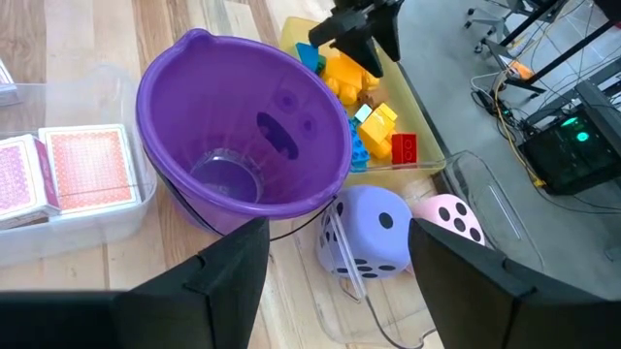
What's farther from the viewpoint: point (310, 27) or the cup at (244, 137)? Point (310, 27).
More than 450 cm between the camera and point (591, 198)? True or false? False.
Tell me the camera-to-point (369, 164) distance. Approximately 45.9 cm.
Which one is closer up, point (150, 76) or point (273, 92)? Point (150, 76).
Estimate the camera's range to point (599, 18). Approximately 267.2 cm.
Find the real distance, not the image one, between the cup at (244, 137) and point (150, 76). Approximately 14.3 cm.
